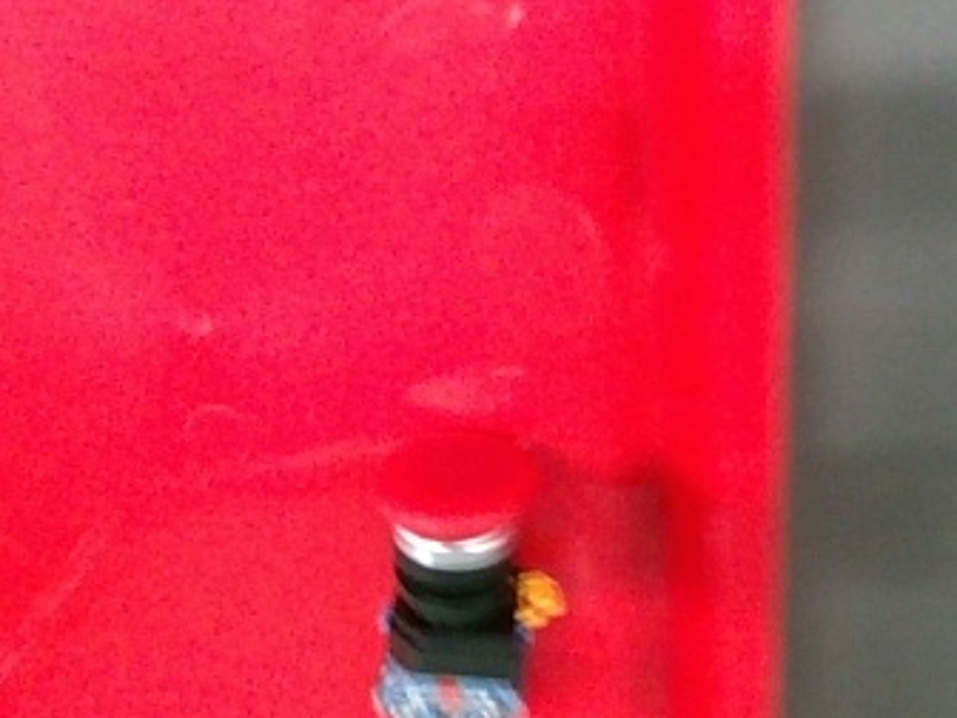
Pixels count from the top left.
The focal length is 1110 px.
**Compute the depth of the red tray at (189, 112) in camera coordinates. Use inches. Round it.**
9 inches

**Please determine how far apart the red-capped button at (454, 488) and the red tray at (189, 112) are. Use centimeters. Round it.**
10 centimeters

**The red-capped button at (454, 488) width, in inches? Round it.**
1 inch

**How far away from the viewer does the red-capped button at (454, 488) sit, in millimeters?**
266 millimeters

